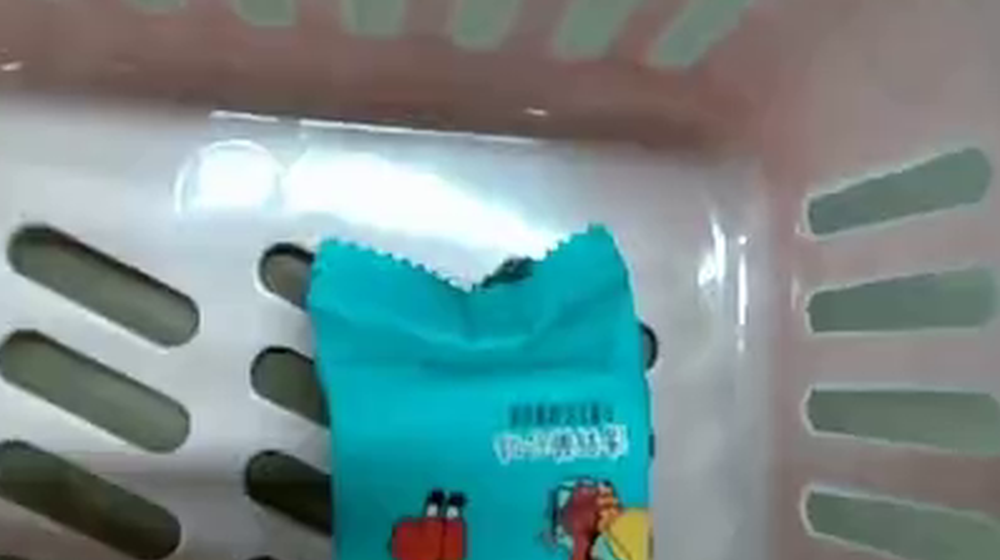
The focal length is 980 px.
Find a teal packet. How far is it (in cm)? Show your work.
Pixel: (491, 403)
Endpoints: (339, 553), (650, 539)
Size in the image = sqrt((650 - 339)**2 + (553 - 539)**2) = 311 px
Actual size ~ 4.4 cm
Distance = focal length * actual size / size in the image = 980 * 4.4 / 311 = 13.9 cm
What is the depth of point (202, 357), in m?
0.169
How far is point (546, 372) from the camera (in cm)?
14.4
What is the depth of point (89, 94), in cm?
16.8
